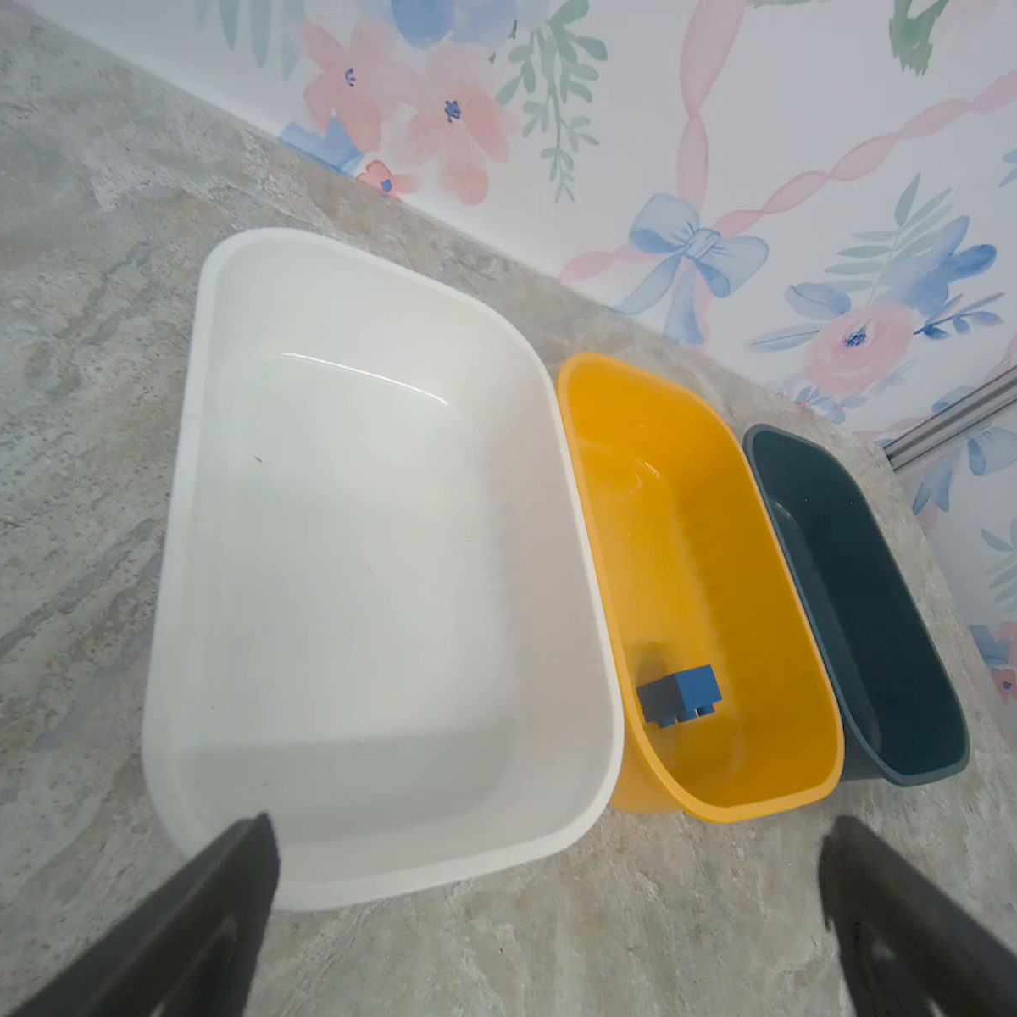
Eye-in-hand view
Tell me the width of the white translucent plastic tub at (382, 680) in the real world. Use inches. Round it. Say it as you would aloud. Six inches.
How far does the white translucent plastic tub at (382, 680) extend at its longest? Use inches. Round it. Say it as you would aloud. Ten inches.
I want to know how far the smooth yellow-orange plastic tub at (698, 591) is from the camera. Use inches. Round it. Say it as you would aloud. Sixteen inches.
What's the camera's distance to the white translucent plastic tub at (382, 680)? Use inches. Round it. Say it as you would aloud. Ten inches.
